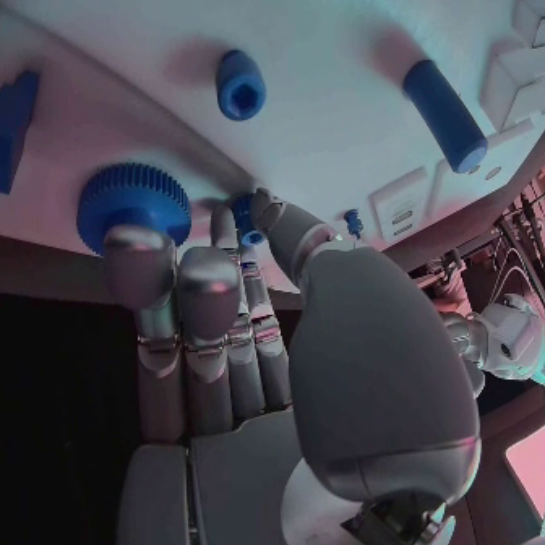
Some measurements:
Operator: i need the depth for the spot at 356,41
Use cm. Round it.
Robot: 5 cm.
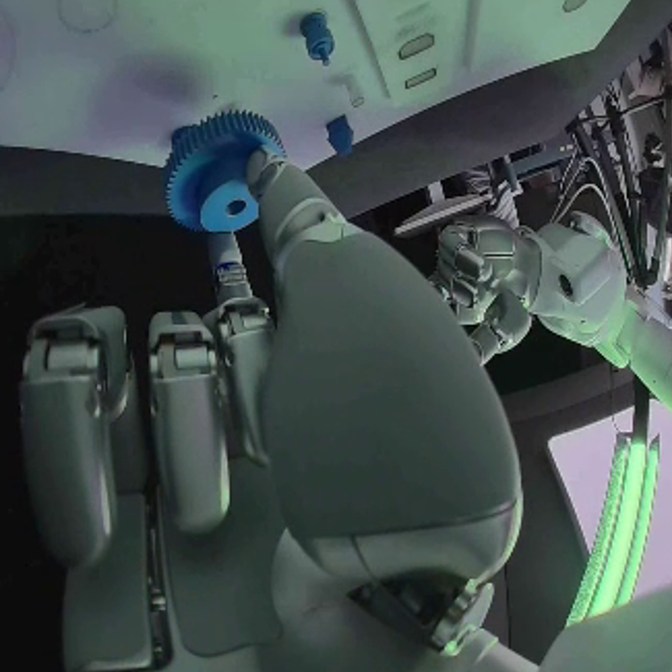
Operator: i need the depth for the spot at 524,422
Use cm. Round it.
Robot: 235 cm.
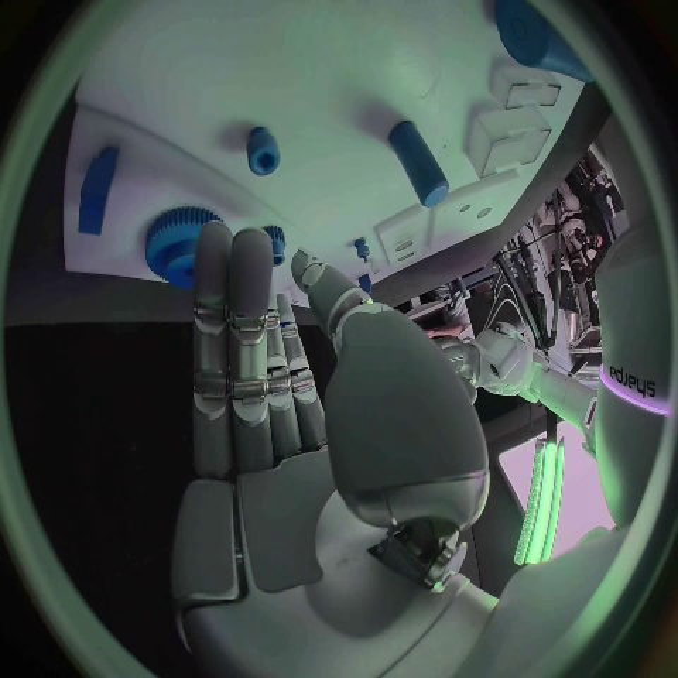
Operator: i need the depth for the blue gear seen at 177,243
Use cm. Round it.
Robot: 9 cm.
